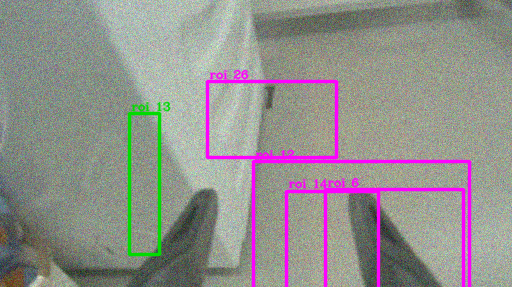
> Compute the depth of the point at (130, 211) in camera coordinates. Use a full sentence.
Measured from the camera, the point at (130, 211) is 34.7 cm away.
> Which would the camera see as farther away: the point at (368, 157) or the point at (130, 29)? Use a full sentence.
Measured from the camera, the farther of the point at (368, 157) and the point at (130, 29) is the point at (368, 157).
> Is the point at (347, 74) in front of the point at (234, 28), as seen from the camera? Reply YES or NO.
NO
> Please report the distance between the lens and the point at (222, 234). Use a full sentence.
From where the picture was taken, the point at (222, 234) is about 38.7 cm away.
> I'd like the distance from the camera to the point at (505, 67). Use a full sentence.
The depth of the point at (505, 67) is 72.5 cm.
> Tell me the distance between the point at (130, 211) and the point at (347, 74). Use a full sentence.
The direct distance between the point at (130, 211) and the point at (347, 74) works out to 62.5 cm.
